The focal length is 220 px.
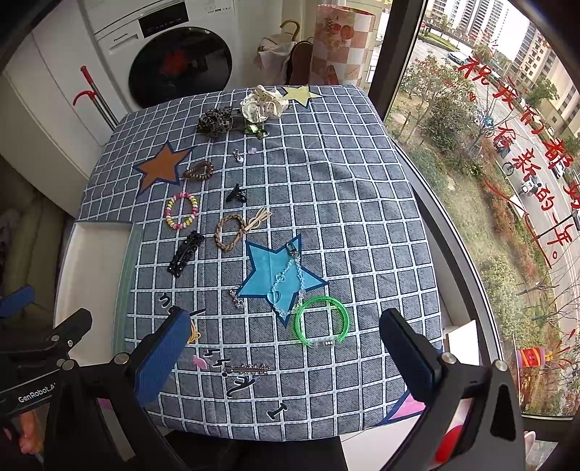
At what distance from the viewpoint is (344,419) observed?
0.815 ft

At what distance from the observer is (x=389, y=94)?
2.352 ft

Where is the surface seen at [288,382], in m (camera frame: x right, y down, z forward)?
(0.005, 0.189, 0.272)

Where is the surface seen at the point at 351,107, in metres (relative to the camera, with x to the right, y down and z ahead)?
(0.171, -0.356, 0.466)

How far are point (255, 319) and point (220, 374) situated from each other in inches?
3.94

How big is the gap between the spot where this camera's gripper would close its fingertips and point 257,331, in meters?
0.19

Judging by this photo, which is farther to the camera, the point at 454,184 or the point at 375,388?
the point at 454,184

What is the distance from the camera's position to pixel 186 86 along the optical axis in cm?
77.9

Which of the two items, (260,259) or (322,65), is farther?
(322,65)

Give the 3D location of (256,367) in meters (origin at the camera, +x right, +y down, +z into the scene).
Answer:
(-0.038, 0.167, 0.275)

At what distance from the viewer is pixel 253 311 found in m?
0.31

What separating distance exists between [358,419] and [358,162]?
17.88 inches

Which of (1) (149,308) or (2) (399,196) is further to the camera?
(2) (399,196)

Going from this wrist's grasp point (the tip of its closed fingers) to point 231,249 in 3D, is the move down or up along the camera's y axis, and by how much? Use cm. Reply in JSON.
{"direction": "up", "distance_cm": 3.3}

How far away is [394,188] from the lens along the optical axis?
0.38m

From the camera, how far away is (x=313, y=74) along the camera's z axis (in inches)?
23.65

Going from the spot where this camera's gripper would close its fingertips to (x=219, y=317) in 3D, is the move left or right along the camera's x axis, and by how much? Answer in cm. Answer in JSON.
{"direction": "left", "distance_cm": 9.4}

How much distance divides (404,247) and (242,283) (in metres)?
0.27

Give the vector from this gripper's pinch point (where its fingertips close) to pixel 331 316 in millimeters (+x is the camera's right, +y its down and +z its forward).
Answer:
(66, 63, 176)

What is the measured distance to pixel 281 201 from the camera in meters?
0.37

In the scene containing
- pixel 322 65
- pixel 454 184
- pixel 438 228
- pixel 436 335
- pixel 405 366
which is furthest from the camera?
pixel 454 184

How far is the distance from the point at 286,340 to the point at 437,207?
2.863 feet

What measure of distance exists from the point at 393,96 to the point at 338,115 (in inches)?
22.58

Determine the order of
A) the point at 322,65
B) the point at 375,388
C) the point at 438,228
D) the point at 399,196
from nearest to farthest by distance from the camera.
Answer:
the point at 375,388 → the point at 399,196 → the point at 322,65 → the point at 438,228

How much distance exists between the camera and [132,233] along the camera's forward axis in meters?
0.32

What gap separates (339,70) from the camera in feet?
1.75

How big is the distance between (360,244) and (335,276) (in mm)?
69
